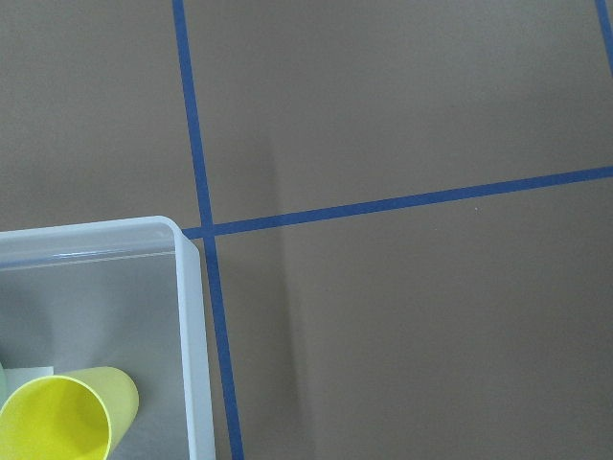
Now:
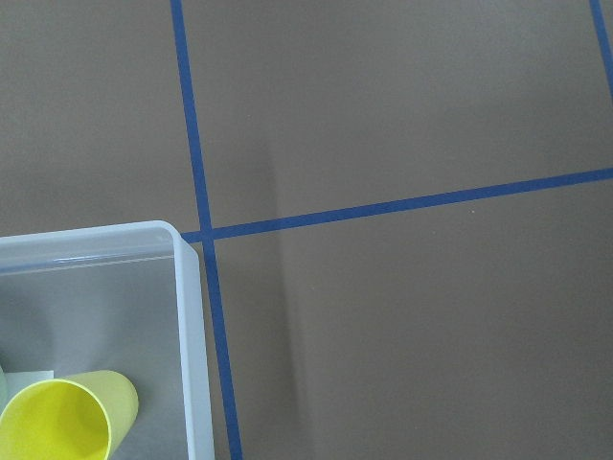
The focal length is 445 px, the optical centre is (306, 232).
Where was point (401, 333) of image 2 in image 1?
[403, 330]
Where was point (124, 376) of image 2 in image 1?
[124, 372]
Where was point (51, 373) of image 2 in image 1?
[50, 369]
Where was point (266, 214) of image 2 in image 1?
[268, 210]
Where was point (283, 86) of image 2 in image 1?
[284, 81]
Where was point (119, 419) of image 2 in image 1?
[119, 416]
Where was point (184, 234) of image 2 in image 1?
[185, 230]
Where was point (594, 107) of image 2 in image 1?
[598, 104]
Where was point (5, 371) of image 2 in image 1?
[4, 367]
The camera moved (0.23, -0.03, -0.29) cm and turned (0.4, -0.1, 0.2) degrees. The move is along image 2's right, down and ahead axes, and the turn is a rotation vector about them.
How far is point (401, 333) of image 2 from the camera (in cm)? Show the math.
Same point in image 1: (403, 330)
Lens distortion: small
Without the rotation = (403, 330) rotated by (-0.4, 0.1, -0.2) degrees = (404, 333)
Shift in x = 404 - 401 = 3 px, too small to triangulate
Depth: about 39.4 cm
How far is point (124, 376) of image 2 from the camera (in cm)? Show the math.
Same point in image 1: (124, 372)
Lens distortion: small
Without the rotation = (124, 372) rotated by (-0.4, 0.1, -0.2) degrees = (125, 376)
Shift in x = 125 - 124 = 1 px, too small to triangulate
Depth: about 38.2 cm
